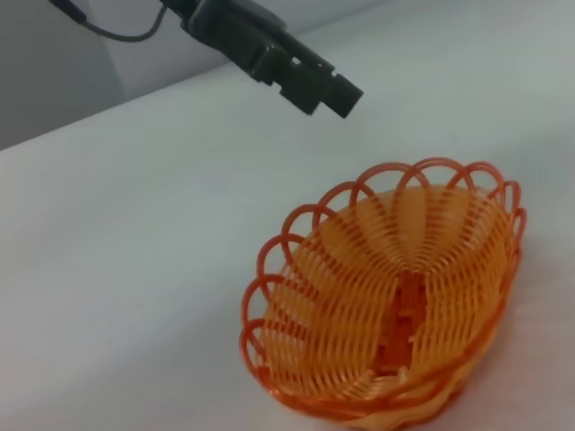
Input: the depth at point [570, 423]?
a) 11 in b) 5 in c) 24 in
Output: a
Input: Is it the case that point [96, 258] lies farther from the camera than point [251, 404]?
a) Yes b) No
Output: a
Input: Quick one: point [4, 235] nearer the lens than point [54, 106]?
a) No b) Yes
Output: b
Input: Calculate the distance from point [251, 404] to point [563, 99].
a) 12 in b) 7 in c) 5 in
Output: a
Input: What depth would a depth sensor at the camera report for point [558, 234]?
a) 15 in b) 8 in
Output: a
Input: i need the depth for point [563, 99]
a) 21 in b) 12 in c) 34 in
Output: a
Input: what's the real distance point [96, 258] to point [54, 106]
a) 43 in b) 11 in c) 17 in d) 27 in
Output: d
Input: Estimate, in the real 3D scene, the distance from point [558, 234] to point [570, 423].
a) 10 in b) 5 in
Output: b
